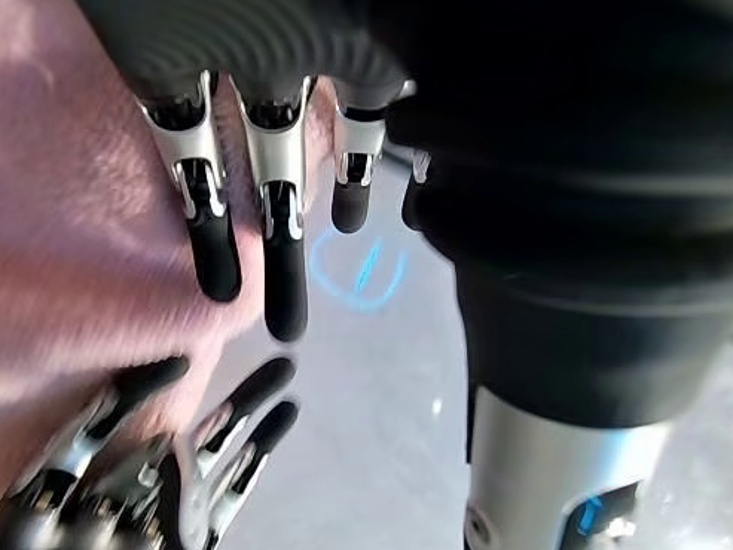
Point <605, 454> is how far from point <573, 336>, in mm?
Around 22 millimeters
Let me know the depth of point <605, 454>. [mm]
Around 69 millimeters
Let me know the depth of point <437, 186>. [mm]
Around 68 millimeters
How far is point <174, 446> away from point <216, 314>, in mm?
Around 53 millimeters
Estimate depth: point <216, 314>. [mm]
Around 167 millimeters
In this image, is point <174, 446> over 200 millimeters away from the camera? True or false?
False
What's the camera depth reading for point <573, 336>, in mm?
Around 61 millimeters
